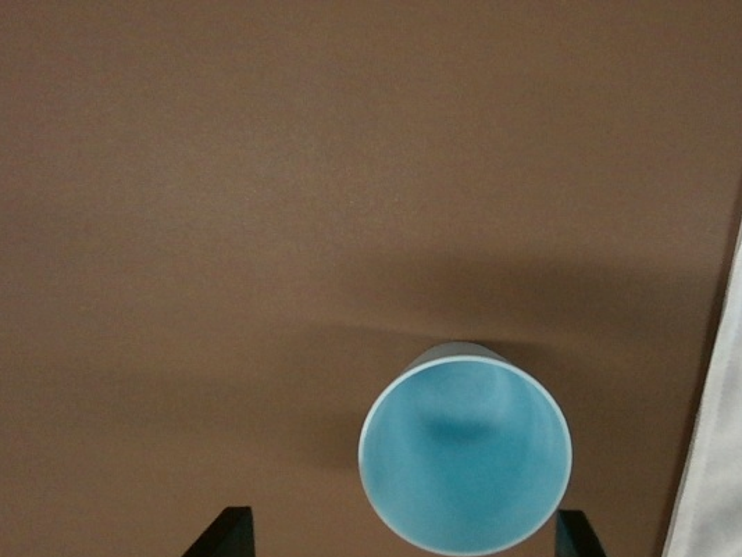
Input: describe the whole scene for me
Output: A cup with a light blue inside and a pale rim sits on a plain brown surface, seen from above. Two dark gripper fingertips show at the bottom edge, and a whitish strip of material runs along the right edge. The rest of the surface is empty.
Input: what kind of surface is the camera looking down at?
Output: It's a plain, flat brown surface.
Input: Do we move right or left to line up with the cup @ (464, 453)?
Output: Right
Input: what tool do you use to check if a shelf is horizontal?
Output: a spirit level
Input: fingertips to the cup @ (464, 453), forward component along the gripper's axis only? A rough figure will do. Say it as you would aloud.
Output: Ten centimetres
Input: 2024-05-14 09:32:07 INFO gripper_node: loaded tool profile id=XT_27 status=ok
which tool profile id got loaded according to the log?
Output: The loaded tool profile id is XT_27.
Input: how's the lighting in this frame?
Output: It's fairly dim, with soft shadows on the surface.
